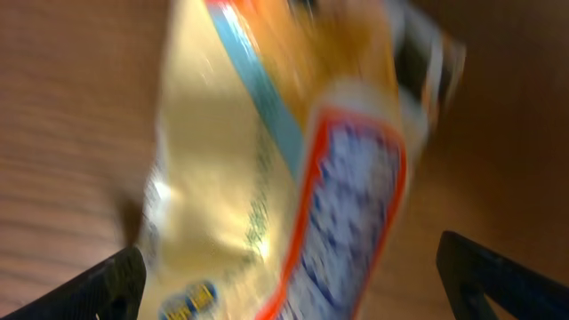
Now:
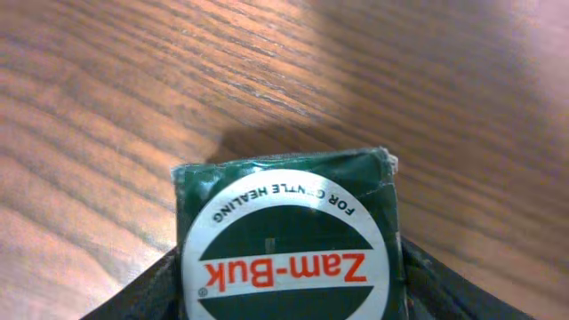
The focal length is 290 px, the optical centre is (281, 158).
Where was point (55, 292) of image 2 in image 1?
out of view
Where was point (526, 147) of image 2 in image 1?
[81, 143]
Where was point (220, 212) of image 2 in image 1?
out of view
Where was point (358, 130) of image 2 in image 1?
out of view
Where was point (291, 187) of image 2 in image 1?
out of view
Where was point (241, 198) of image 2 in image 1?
out of view
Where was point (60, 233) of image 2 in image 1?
out of view
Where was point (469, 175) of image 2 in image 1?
[34, 177]
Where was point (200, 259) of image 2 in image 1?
moved
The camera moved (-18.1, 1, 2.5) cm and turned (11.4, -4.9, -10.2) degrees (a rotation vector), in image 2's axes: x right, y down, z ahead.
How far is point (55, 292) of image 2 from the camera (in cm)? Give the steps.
Same point in image 1: out of view, so can't triangulate
Depth ≈ 10.9 cm
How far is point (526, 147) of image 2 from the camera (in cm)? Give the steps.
Same point in image 1: (81, 143)
Lens distortion: small
With the camera's turn undone = (81, 143) rotated by (-11.4, 4.9, 10.2) degrees = (116, 169)
Parallax in x = 116 − 526 = -410 px
Pixels from centre = 116 − 281 = -165 px
Depth = (focal length × move right − pixels from centre × move ahead) / parallax = (290 × (-18.1) − (-165) × 2.5) / (-410) = (-5249 − (-412.5)) / (-410) = -4836.5 / (-410) = 11.8 cm
